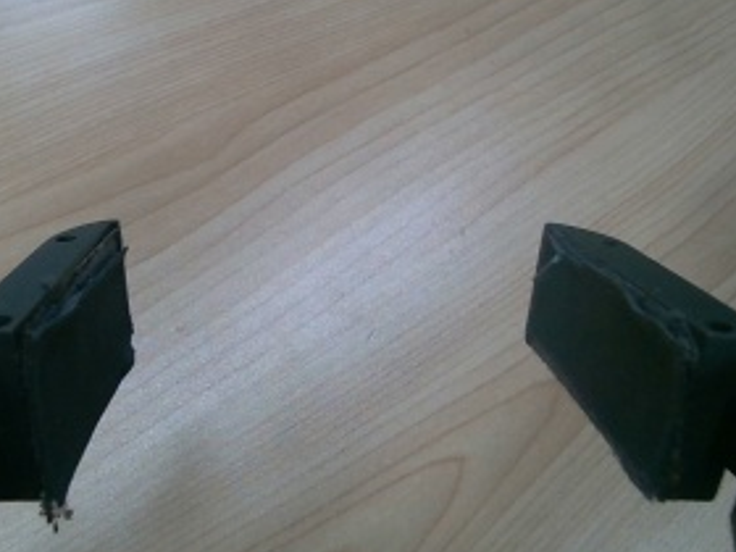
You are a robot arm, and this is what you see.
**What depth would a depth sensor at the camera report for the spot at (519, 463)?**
From the lens, the spot at (519, 463) is about 16 cm away.

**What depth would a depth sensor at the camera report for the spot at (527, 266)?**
From the lens, the spot at (527, 266) is about 19 cm away.

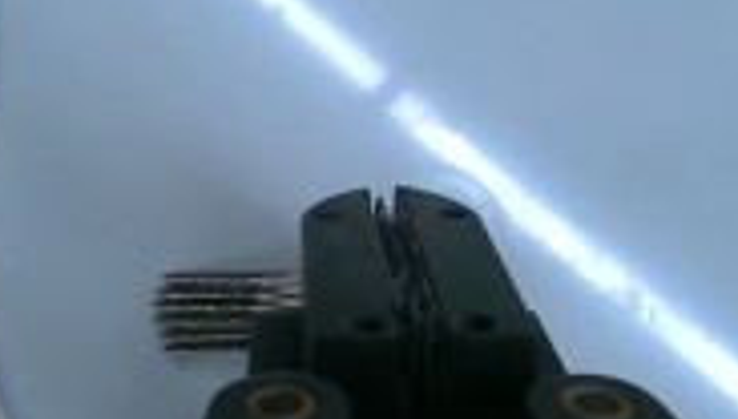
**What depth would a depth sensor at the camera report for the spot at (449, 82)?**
From the lens, the spot at (449, 82) is about 16 cm away.

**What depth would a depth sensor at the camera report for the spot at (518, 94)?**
From the lens, the spot at (518, 94) is about 16 cm away.

